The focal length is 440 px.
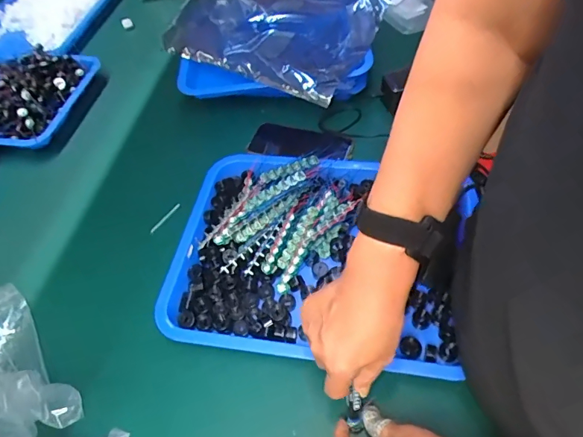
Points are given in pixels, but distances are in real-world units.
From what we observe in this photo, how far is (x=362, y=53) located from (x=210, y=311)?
1.576 ft

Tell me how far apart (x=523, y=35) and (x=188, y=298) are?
0.442 meters

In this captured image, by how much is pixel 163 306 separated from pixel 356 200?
0.287 meters

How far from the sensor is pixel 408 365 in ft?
1.518

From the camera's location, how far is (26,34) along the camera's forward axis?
0.905 meters

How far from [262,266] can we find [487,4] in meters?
0.365

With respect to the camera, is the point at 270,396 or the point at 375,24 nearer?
the point at 270,396

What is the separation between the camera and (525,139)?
0.828 feet

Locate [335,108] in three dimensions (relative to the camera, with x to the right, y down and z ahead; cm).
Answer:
(7.7, -19.1, 75.9)

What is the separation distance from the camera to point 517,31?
0.279 metres

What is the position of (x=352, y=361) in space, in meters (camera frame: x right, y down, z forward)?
(0.050, 0.119, 0.362)

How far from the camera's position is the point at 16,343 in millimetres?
543

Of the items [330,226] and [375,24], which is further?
[375,24]

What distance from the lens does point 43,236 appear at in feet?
2.650

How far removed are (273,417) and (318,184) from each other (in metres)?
0.350

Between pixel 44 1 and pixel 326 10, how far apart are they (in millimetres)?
593

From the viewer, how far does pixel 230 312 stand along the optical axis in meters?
0.536

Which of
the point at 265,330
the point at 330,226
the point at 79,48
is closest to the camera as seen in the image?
the point at 265,330

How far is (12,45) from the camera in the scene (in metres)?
0.887

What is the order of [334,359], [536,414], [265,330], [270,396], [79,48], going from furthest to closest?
[79,48] > [270,396] > [265,330] > [334,359] > [536,414]

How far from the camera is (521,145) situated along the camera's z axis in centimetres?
25.6

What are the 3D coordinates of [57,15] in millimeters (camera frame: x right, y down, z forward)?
(-500, -434, 932)
